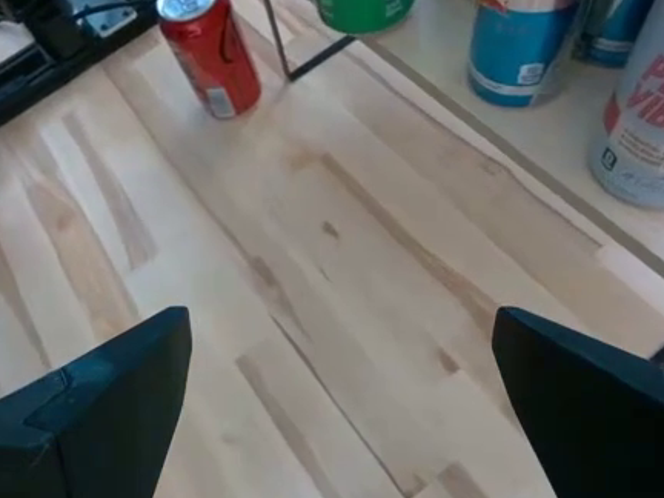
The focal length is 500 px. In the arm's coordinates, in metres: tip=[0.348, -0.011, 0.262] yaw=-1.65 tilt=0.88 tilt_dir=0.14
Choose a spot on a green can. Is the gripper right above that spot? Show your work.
Green can: pixel (363, 0)
Going straight down, the gripper lands at: (425, 458)
Offset right in the image ≈ -0.002 m
Offset up in the image ≈ 0.234 m
Image right, in the arm's axes = (cos(yaw), sin(yaw)) = (cos(-1.65), sin(-1.65)) = (-0.079, -0.997)
Image up, in the arm's axes = (-sin(yaw), cos(yaw)) = (0.997, -0.079)
Move = offset right × image right + offset up × image up = -0.002 × (-0.079, -0.997) + 0.234 × (0.997, -0.079) = (0.233, -0.016) m
Target = tip + move = (0.348, -0.011) + (0.233, -0.016) = (0.581, -0.027) m
Distance to move = √(0.233² + (-0.016)²) = 0.234 m
Lined up (within 0.02 m)? 0.234 ≥ 0.02, so no
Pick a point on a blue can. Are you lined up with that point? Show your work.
Blue can: pixel (527, 16)
Going straight down, the gripper lands at: (425, 458)
Offset right in the image ≈ 0.072 m
Offset up in the image ≈ 0.161 m
Image right, in the arm's axes = (cos(yaw), sin(yaw)) = (cos(-1.65), sin(-1.65)) = (-0.079, -0.997)
Image up, in the arm's axes = (-sin(yaw), cos(yaw)) = (0.997, -0.079)
Move = offset right × image right + offset up × image up = 0.072 × (-0.079, -0.997) + 0.161 × (0.997, -0.079) = (0.155, -0.085) m
Target = tip + move = (0.348, -0.011) + (0.155, -0.085) = (0.503, -0.096) m
Distance to move = √(0.155² + (-0.085)²) = 0.177 m
Lined up (within 0.02 m)? 0.177 ≥ 0.02, so no
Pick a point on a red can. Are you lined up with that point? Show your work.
Red can: pixel (199, 28)
Going straight down, the gripper lands at: (425, 458)
Offset right in the image ≈ -0.143 m
Offset up in the image ≈ 0.319 m
Image right, in the arm's axes = (cos(yaw), sin(yaw)) = (cos(-1.65), sin(-1.65)) = (-0.079, -0.997)
Image up, in the arm's axes = (-sin(yaw), cos(yaw)) = (0.997, -0.079)
Move = offset right × image right + offset up × image up = -0.143 × (-0.079, -0.997) + 0.319 × (0.997, -0.079) = (0.329, 0.117) m
Target = tip + move = (0.348, -0.011) + (0.329, 0.117) = (0.677, 0.106) m
Distance to move = √(0.329² + 0.117²) = 0.349 m
Lined up (within 0.02 m)? 0.349 ≥ 0.02, so no
